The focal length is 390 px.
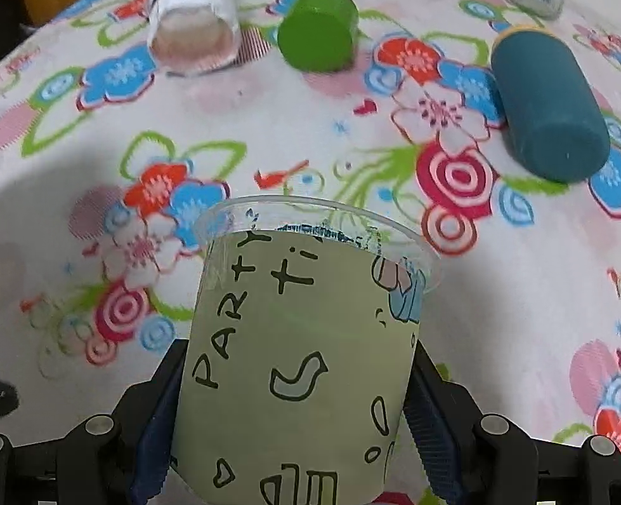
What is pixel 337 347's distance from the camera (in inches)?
2.88

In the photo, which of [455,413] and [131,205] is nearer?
[455,413]

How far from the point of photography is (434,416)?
0.078 meters

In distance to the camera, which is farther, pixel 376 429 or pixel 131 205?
pixel 131 205

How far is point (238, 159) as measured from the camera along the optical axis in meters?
0.203

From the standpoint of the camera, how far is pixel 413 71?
24.8 cm

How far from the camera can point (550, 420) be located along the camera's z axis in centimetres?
13.3

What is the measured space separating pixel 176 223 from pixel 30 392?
4.33 inches

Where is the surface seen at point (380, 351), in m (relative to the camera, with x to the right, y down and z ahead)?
(0.014, 0.020, 0.077)

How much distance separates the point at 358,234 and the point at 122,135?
0.195 meters

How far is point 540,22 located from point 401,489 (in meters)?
0.457

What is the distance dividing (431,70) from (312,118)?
0.105 metres

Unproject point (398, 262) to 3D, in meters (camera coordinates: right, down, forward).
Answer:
(0.020, 0.002, 0.086)

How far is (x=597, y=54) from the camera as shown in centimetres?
30.2

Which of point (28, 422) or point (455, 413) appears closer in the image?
point (455, 413)

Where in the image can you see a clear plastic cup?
(299, 374)

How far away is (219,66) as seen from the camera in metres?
0.249

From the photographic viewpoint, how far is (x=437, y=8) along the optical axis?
1.028ft
